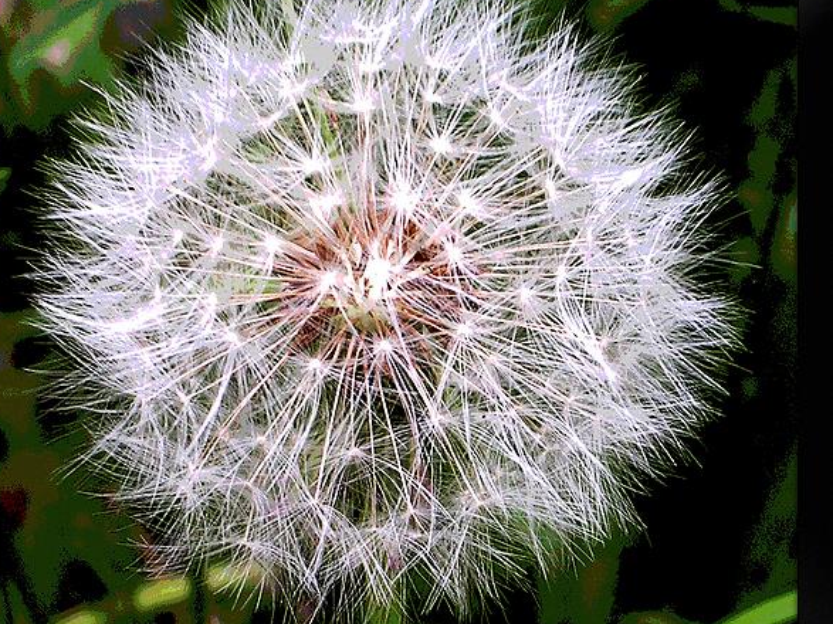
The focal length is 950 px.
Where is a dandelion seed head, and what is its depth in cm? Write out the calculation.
Position in the image: (382, 288)
Opposite edges: (53, 231), (728, 351)
Span in pixels = √((728 − 53)² + (351 − 231)²) = 686 px
Actual span ≈ 4.5 cm
Distance from the camera = focal length × actual span / span in pixels = 950 × 4.5 / 686 = 6.2 cm
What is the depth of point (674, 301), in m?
0.06
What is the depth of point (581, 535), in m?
0.07
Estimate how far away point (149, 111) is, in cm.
6.4
